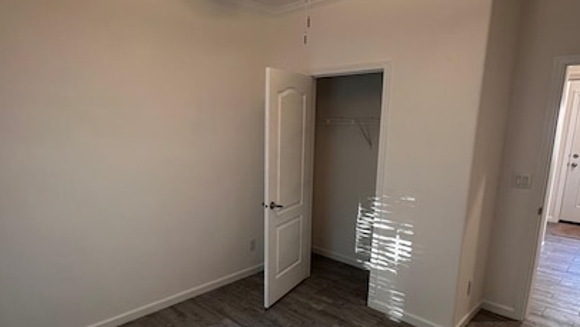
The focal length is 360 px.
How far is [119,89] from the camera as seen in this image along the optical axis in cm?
240

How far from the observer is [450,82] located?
8.28ft

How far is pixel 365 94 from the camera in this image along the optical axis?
3785mm

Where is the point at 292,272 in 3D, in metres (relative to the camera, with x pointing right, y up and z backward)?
(0.01, -1.02, -3.27)

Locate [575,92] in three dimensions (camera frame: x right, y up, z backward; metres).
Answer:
(4.29, 1.05, -6.05)

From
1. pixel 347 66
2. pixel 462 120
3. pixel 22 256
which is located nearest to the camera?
pixel 22 256

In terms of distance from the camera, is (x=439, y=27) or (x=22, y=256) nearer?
(x=22, y=256)

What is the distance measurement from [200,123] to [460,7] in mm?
1976

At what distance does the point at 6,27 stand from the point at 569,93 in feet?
23.4

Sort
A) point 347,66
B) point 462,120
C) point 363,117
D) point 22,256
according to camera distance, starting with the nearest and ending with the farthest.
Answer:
point 22,256
point 462,120
point 347,66
point 363,117

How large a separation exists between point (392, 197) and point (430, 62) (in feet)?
3.24

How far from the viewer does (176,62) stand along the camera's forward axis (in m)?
2.72

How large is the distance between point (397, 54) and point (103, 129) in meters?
2.14

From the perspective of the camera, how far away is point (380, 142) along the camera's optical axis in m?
2.84

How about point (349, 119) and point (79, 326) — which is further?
point (349, 119)

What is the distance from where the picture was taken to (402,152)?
276 centimetres

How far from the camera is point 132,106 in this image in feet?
8.13

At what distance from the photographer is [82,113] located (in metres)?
2.23

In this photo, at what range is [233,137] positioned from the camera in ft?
10.6

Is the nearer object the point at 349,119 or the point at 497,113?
the point at 497,113

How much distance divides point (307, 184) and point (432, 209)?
1.14 metres

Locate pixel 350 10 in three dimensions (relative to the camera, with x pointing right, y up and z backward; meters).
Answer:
(0.45, 1.18, -2.97)

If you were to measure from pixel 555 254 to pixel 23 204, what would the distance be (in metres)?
5.54
